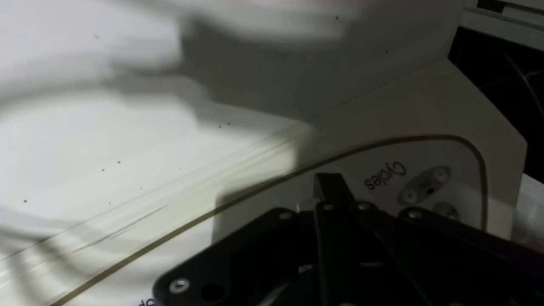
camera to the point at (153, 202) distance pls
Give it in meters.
0.168m
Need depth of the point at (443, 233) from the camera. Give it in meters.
0.108m
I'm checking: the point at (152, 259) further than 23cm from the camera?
no
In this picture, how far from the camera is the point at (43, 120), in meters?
0.120m
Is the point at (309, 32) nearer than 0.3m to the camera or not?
yes
